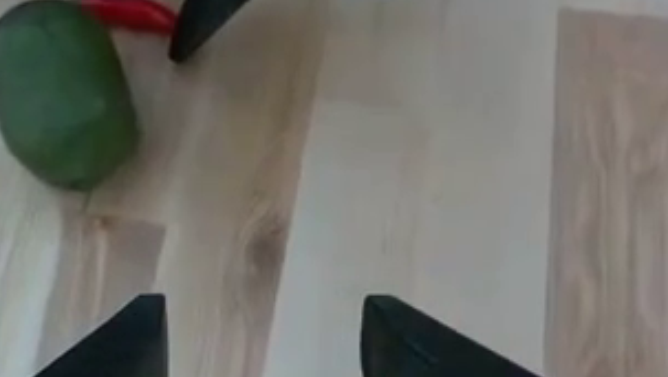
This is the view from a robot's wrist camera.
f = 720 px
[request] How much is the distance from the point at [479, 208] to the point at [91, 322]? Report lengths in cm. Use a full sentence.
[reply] From the point at [479, 208] to the point at [91, 322] it is 14.2 centimeters.
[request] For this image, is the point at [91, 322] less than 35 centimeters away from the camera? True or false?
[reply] True
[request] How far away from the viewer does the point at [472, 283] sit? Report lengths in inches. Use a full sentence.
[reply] From the viewpoint of this photo, the point at [472, 283] is 9.9 inches away.
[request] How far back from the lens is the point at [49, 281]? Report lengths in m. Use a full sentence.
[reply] The point at [49, 281] sits 0.243 meters from the camera.
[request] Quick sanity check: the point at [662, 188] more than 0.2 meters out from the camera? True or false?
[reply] True
